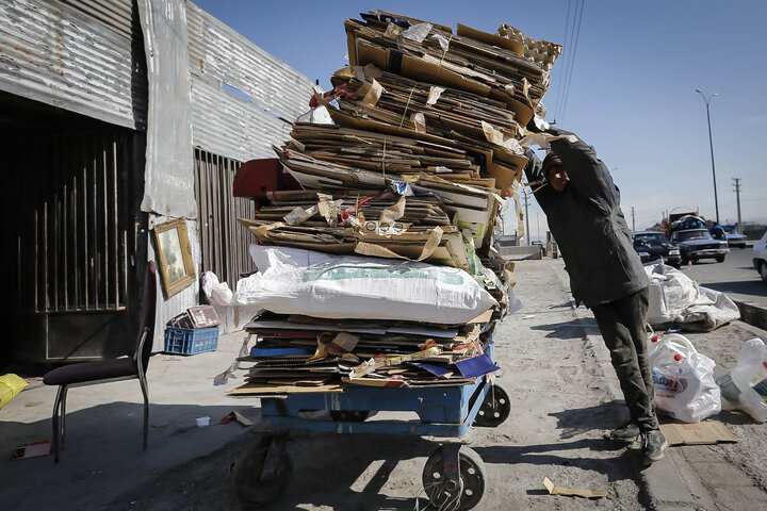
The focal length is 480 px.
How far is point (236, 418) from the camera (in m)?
4.113
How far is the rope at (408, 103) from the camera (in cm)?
288.4
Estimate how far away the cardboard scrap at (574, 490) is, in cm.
267.5
